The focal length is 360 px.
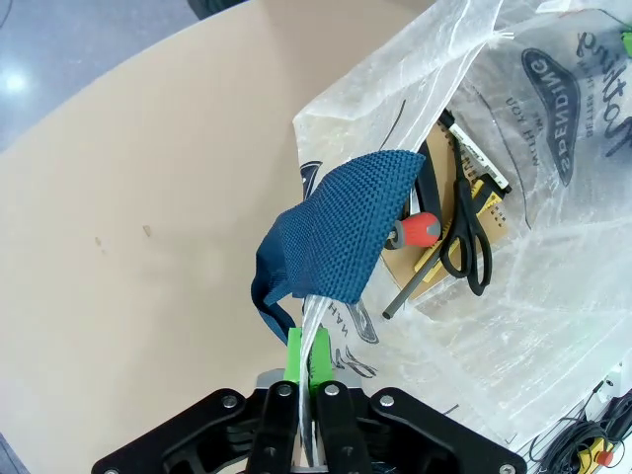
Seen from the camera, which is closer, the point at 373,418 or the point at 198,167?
the point at 373,418

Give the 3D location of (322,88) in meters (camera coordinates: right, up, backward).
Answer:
(0.007, 0.166, -0.363)

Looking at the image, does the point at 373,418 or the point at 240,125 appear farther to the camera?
the point at 240,125

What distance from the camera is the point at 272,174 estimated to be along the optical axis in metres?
0.356

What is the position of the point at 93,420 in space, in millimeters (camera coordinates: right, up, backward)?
(-260, -208, -324)

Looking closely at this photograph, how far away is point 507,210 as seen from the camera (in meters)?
0.347

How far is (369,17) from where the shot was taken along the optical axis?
0.373 meters

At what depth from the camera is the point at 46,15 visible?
1.071 m

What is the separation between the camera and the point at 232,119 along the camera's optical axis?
35.0 cm

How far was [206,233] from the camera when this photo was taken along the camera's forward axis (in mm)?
347

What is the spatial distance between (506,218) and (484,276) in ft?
0.226

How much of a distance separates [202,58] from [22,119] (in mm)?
1380

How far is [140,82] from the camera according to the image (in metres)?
0.335

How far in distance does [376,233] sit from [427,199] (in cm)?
23.8

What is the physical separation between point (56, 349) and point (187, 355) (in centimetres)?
16.3

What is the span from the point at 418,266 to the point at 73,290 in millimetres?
367

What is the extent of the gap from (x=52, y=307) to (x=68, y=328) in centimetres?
3.0

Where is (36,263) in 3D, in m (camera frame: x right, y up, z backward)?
(-0.316, -0.024, -0.317)

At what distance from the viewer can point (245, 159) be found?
13.87 inches

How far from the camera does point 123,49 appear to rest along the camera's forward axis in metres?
1.150
